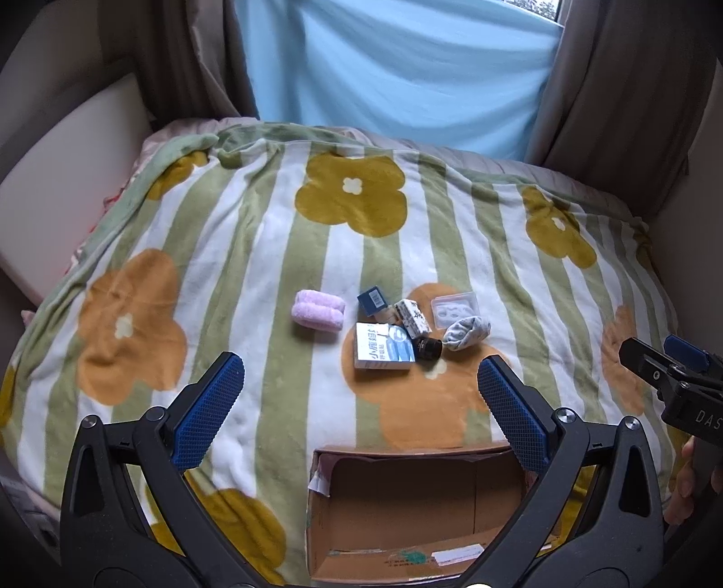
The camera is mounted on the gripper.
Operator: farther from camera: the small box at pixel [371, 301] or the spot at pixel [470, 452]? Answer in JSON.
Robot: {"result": "small box at pixel [371, 301]"}
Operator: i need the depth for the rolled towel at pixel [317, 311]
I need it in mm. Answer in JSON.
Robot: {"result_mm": 406}
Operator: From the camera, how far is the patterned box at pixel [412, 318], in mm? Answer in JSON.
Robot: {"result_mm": 410}
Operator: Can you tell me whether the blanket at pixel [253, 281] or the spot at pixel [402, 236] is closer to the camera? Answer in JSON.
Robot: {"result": "blanket at pixel [253, 281]"}
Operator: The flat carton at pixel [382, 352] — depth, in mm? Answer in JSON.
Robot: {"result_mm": 385}
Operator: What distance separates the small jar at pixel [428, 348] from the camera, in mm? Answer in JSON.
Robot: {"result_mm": 397}
